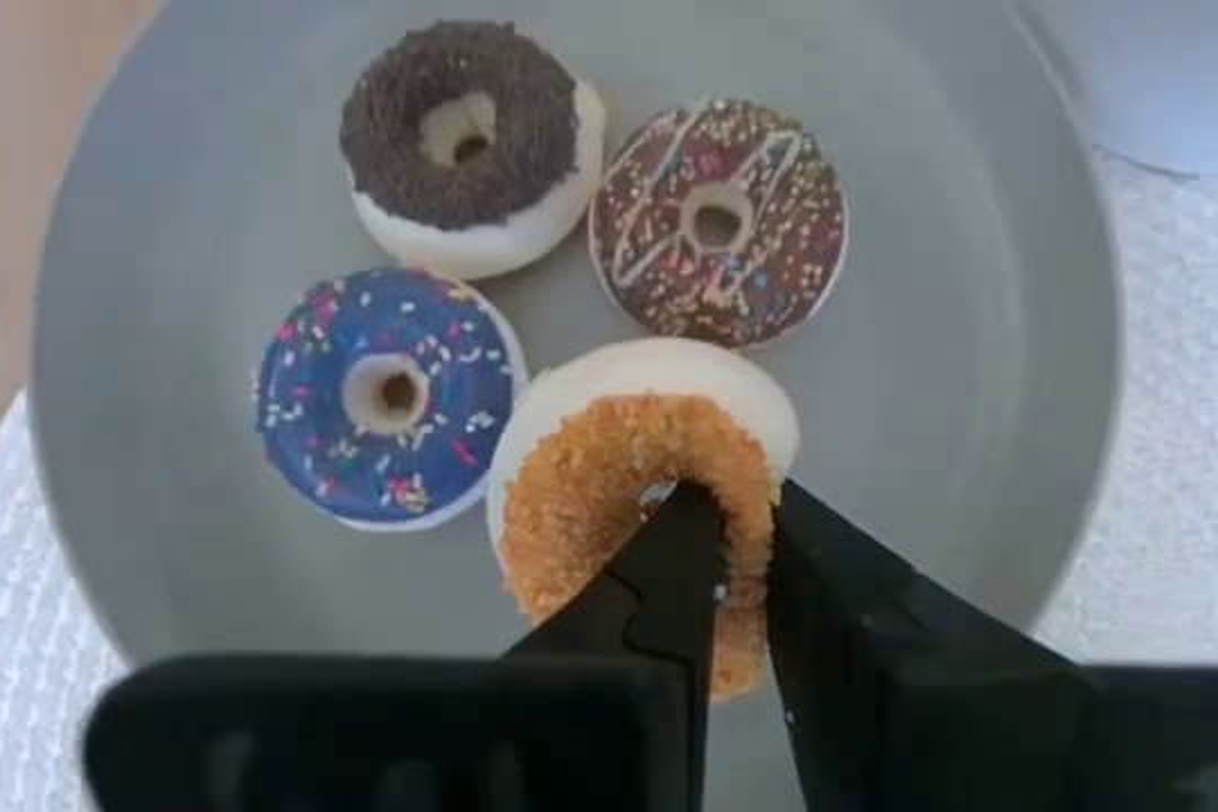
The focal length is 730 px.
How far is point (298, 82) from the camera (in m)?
0.15
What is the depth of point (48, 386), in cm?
13.1
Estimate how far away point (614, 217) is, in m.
0.14
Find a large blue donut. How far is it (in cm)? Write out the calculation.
Location: (391, 481)
Opposite edges: (336, 518), (429, 276)
Span in pixels = √((429 − 336)² + (518 − 276)²) = 259 px
Actual span ≈ 4.5 cm
Depth = focal length × actual span ÷ span in pixels = 730 × 4.5 ÷ 259 = 12.7 cm
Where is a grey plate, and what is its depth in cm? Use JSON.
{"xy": [946, 371], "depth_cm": 14.6}
